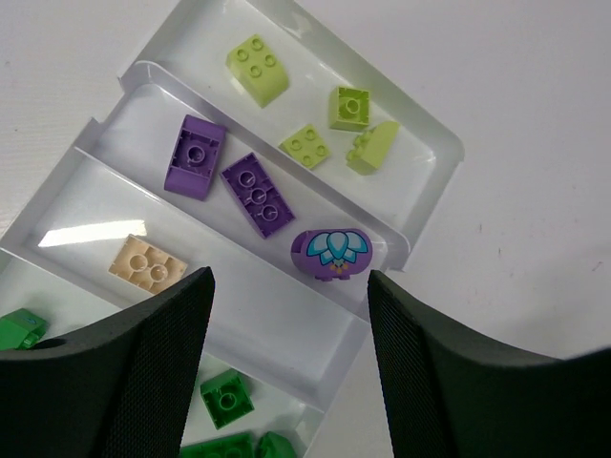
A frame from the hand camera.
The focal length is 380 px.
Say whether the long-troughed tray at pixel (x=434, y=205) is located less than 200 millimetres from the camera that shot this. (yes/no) No
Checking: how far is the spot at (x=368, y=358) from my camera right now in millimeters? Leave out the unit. 350
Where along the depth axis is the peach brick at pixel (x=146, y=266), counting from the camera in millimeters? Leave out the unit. 270
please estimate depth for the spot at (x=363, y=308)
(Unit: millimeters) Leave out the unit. 338
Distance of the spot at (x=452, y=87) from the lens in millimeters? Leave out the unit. 386
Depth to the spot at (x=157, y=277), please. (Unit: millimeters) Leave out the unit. 274
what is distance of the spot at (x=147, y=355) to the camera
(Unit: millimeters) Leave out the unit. 88
